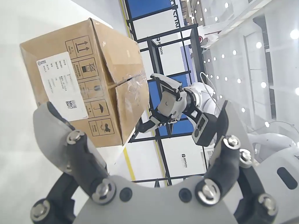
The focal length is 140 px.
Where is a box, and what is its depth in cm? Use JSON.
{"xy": [74, 77], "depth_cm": 24.6}
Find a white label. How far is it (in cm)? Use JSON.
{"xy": [61, 86], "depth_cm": 25.3}
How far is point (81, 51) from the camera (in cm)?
23.3
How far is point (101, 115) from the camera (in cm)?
25.8
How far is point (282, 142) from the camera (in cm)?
48.3
